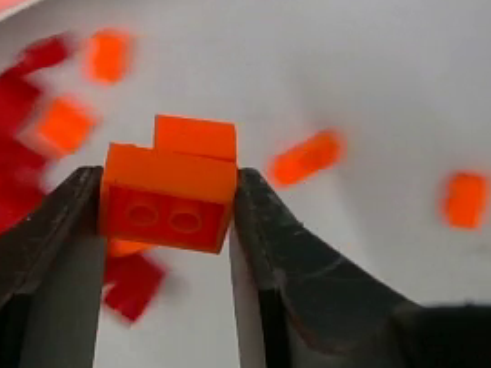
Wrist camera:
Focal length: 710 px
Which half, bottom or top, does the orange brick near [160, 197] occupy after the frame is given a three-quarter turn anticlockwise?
Top.
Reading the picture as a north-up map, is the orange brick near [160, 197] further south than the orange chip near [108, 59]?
Yes.
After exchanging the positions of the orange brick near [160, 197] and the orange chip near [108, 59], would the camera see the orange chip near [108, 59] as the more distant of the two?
No.
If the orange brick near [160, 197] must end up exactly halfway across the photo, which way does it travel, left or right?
Right.
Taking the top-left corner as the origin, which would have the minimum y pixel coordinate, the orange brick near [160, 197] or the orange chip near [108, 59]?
The orange chip.
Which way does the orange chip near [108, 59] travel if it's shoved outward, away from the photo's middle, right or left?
Left.
